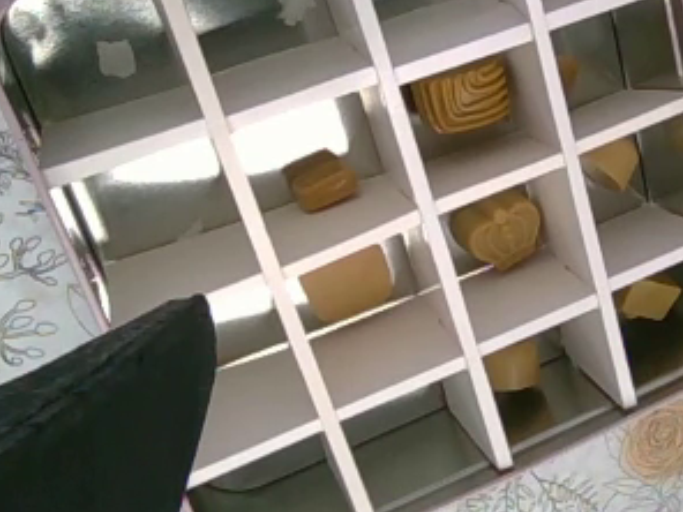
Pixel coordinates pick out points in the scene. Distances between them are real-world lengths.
Tell me the distance between the point at column 79, row 220 and the point at column 118, row 5. Approx. 6.5 centimetres.
Tell me the distance between the point at column 190, row 360 and the point at column 19, row 508. Approx. 4.9 centimetres.
Tell me the distance between the point at column 531, row 423 and the point at column 3, row 490. Approx. 24.5 centimetres.
What's the z-distance of the point at column 148, row 148 from the camera? Approx. 26.2 centimetres.
Which is at less depth: the point at column 118, row 5 or the point at column 3, row 490? The point at column 3, row 490.
